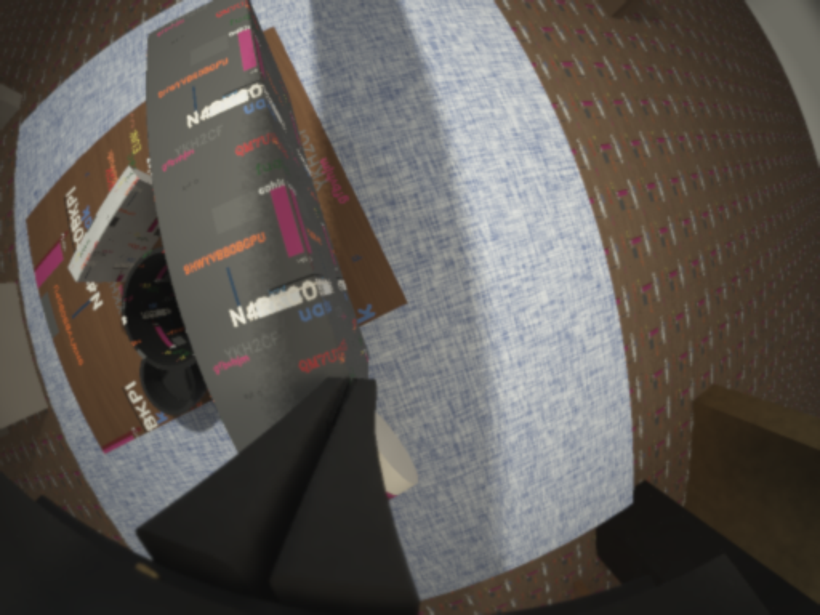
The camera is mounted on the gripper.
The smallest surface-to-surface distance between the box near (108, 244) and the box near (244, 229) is 4.7 centimetres.
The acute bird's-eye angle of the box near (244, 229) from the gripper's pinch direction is 71°.
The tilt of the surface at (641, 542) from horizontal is 90°.
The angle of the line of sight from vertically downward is 8°.
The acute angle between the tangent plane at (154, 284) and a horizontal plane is 89°.
